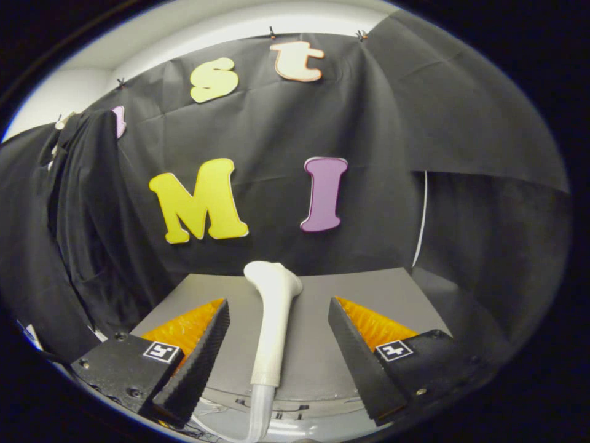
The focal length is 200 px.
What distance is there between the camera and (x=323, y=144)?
0.615 m

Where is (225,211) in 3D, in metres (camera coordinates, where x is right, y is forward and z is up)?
(-0.243, 0.663, 0.041)

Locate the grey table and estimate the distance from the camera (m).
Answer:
(405, 295), 0.295 m

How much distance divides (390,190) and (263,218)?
0.466m

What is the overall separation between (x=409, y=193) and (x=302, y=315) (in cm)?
55.7

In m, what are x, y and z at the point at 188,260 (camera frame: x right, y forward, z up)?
(-0.448, 0.735, -0.189)

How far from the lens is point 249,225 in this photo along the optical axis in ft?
2.286

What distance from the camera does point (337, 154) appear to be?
2.069ft

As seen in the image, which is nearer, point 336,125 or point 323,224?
point 336,125

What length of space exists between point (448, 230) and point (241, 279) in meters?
0.608

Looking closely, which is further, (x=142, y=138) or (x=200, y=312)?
(x=142, y=138)

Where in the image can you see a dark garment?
(79, 215)

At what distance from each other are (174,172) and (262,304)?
62.6cm

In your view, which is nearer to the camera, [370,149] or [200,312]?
[200,312]

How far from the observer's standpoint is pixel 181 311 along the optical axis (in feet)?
0.973

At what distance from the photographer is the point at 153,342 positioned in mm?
59

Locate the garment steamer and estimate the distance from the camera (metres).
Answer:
(271, 327), 0.210 metres

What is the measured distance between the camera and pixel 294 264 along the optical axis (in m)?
0.765

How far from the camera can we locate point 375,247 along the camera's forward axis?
714 mm

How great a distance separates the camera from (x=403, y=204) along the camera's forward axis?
0.614 meters

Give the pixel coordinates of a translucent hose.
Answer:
(261, 411)
